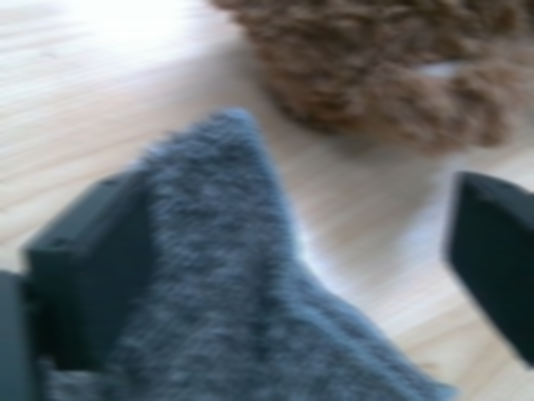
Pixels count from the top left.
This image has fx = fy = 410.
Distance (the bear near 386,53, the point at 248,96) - 86 mm.
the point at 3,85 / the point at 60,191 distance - 68 mm.
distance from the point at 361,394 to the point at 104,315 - 69 mm.
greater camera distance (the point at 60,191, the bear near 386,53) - The point at 60,191.
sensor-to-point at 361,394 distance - 105 mm.
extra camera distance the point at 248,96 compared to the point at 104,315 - 130 mm.
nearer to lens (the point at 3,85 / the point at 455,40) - The point at 455,40.
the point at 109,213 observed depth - 81 mm.
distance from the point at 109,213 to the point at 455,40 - 118 mm.
